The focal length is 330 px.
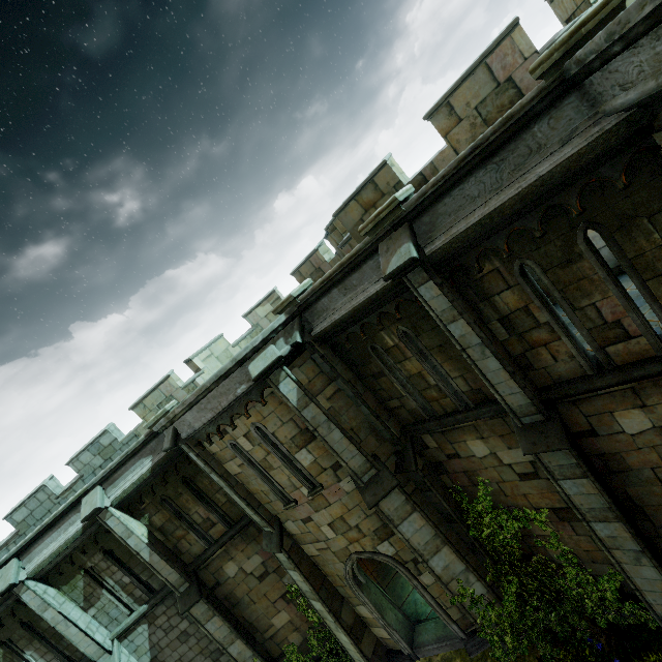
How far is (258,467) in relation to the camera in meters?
9.43

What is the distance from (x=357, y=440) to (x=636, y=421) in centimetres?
577

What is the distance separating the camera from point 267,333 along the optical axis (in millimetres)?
8047

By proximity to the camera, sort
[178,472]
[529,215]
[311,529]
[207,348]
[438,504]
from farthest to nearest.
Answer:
1. [207,348]
2. [178,472]
3. [311,529]
4. [438,504]
5. [529,215]

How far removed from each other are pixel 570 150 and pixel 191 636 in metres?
17.2

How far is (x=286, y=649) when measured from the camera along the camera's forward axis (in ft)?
37.6

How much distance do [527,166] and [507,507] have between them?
7.93 m

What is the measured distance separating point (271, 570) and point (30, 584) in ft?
25.7

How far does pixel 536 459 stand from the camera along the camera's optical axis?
669 cm

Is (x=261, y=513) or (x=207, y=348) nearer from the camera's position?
(x=261, y=513)

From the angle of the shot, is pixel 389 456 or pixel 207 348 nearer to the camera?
pixel 389 456

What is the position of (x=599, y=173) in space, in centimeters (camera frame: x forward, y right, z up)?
(446, 361, 212)

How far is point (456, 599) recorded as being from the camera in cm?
843

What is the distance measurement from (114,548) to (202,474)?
12.8ft

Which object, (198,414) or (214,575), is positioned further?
(214,575)

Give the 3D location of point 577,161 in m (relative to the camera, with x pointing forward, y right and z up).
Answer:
(4.30, 3.20, 2.20)

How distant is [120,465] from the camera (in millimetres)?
11047

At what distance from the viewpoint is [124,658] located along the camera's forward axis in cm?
1149

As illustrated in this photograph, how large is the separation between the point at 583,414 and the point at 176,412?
9.24m

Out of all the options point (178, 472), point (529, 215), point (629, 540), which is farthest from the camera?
point (178, 472)

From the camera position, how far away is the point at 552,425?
630 cm

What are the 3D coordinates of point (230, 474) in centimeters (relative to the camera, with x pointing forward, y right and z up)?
(991, -302, -429)

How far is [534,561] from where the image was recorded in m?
8.61
